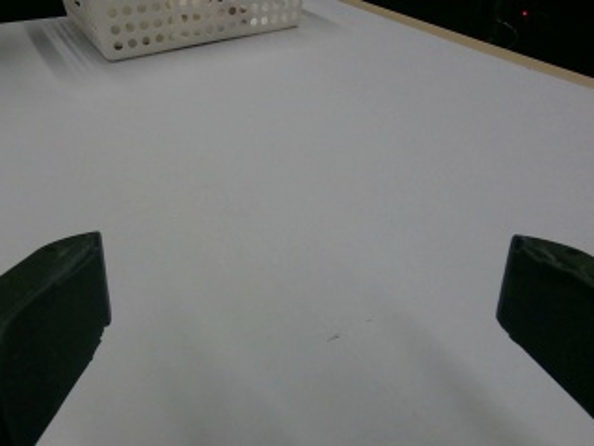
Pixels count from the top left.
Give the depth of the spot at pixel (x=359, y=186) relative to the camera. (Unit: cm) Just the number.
26.3
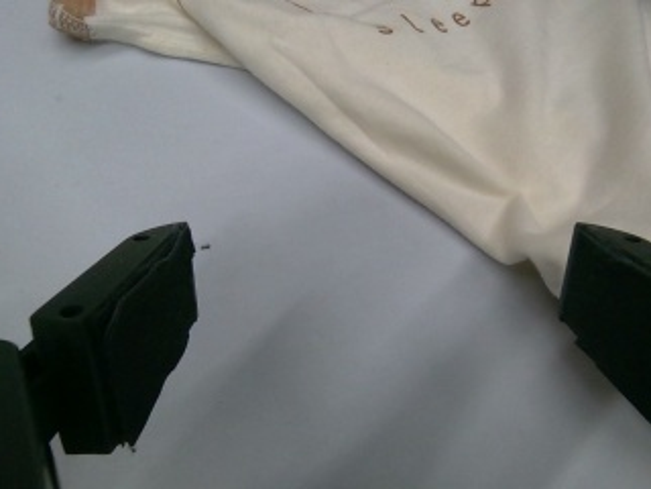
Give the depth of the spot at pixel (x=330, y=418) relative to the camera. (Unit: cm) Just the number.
11.2
